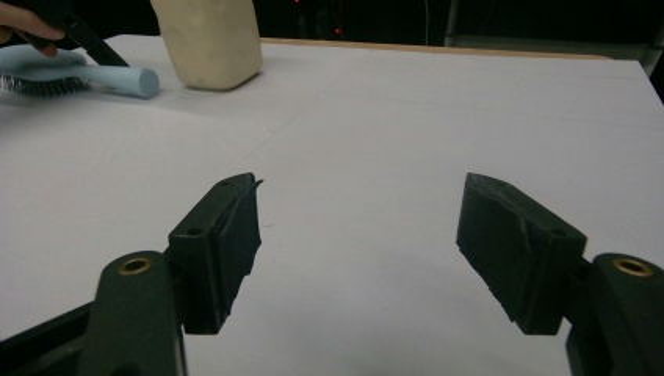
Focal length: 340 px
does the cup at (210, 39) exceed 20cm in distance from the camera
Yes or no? yes
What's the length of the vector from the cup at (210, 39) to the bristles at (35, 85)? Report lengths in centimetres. about 23.2cm
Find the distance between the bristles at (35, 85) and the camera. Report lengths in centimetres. about 38.9cm
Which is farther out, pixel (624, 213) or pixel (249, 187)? pixel (624, 213)
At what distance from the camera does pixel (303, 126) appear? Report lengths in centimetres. about 29.0cm
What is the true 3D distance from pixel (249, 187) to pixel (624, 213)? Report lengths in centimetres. about 20.5cm
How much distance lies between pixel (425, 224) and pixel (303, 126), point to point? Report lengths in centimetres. about 14.7cm
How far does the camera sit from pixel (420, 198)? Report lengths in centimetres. about 20.6cm
